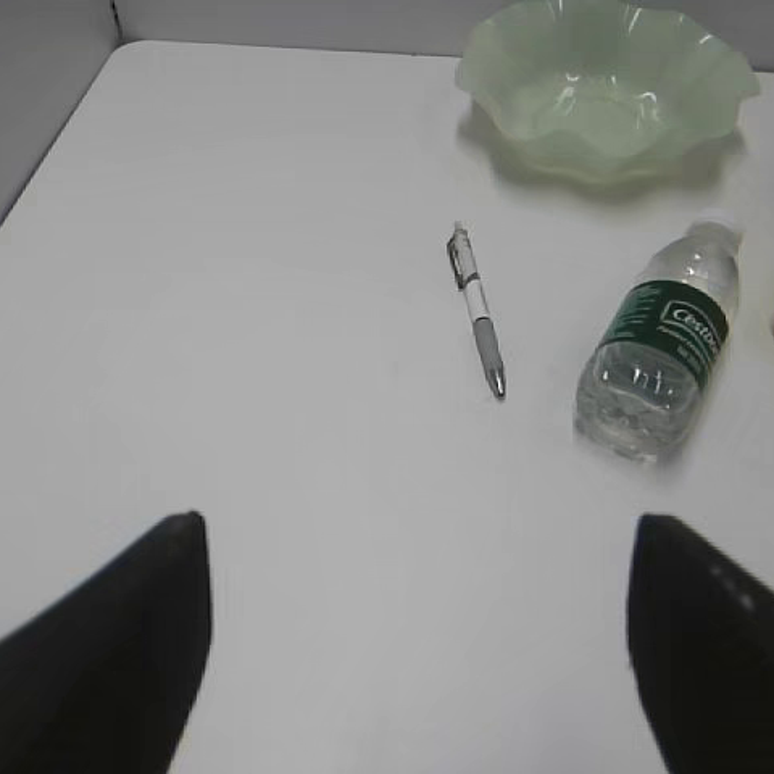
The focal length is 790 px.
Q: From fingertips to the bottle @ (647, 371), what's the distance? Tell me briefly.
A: It's 294 millimetres.
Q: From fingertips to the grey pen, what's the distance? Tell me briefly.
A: It's 407 millimetres.
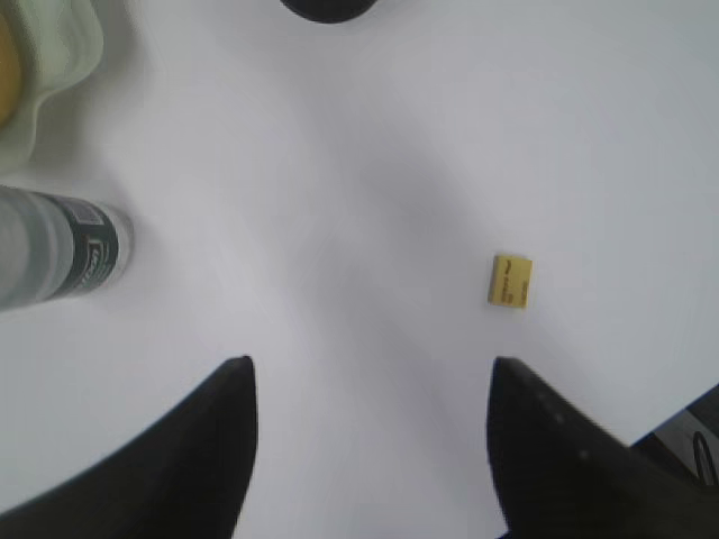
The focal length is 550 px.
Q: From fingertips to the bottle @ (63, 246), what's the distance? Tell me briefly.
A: It's 198 millimetres.
